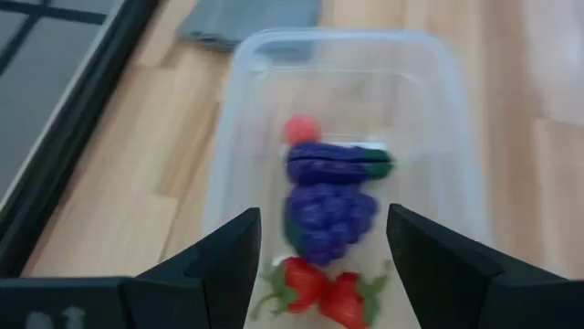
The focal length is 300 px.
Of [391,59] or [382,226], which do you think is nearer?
[391,59]

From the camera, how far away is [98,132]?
250mm

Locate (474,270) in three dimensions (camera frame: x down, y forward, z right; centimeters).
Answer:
(2.1, 6.1, 3.7)

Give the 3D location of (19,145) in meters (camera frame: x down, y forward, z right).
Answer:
(-0.094, 1.253, -1.179)

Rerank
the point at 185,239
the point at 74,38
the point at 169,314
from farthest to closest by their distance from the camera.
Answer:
the point at 74,38, the point at 185,239, the point at 169,314

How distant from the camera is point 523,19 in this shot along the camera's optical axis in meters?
0.278

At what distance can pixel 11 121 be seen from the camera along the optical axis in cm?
130.2

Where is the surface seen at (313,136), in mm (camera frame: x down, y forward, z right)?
(-23, 217, 14)

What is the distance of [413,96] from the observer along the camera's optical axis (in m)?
0.251

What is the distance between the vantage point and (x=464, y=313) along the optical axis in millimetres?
64

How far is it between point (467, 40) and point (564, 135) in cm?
11.4

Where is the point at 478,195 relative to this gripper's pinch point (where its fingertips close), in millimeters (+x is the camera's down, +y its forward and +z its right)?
(-7, 22, 72)

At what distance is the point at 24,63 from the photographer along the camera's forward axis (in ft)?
4.673

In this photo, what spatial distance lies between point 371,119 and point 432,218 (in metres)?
0.091

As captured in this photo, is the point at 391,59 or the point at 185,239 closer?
the point at 391,59

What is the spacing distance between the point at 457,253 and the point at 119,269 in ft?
0.723

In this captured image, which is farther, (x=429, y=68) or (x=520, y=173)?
(x=520, y=173)

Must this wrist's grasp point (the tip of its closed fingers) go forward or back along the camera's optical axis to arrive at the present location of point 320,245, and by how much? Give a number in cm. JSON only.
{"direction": "forward", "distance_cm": 5.2}

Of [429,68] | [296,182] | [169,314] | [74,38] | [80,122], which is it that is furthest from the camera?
[74,38]

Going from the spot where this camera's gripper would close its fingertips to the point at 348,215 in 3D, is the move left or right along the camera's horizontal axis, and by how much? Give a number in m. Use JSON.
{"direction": "right", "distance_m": 0.020}

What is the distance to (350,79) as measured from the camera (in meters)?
0.260

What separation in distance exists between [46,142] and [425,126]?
0.303 metres

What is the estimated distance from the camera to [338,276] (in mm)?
179

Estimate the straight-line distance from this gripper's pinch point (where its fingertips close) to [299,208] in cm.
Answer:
6.1

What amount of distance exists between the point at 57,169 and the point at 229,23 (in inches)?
7.33

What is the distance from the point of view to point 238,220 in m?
0.093

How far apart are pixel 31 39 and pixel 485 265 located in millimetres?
2079
